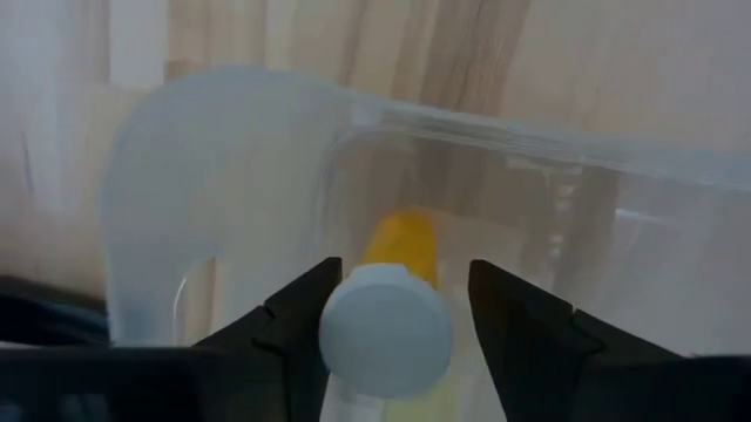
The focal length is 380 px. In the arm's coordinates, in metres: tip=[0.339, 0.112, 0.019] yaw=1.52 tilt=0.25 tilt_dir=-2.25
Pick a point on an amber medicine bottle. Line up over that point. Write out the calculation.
Amber medicine bottle: at (390, 322)
Spot straight below the gripper: (413, 281)
Offset right in the picture ≈ 0.001 m
Offset up in the picture ≈ 0.008 m (measured in the arm's xy plane; from this camera angle, the point appears below the landing spot)
Picture right, in the arm's axes = (cos(yaw), sin(yaw)) = (cos(1.52), sin(1.52)) = (0.051, 0.999)
Picture up, in the arm's axes = (-sin(yaw), cos(yaw)) = (-0.999, 0.051)
Move = offset right × picture right + offset up × picture up = 0.001 × (0.051, 0.999) + 0.008 × (-0.999, 0.051) = (-0.008, 0.001) m
New position = tip + move = (0.339, 0.112) + (-0.008, 0.001) = (0.331, 0.113) m
Distance to move = √((-0.008)² + 0.001²) = 0.008 m
Lined up already (within 0.02 m)? 0.008 < 0.02, so yes
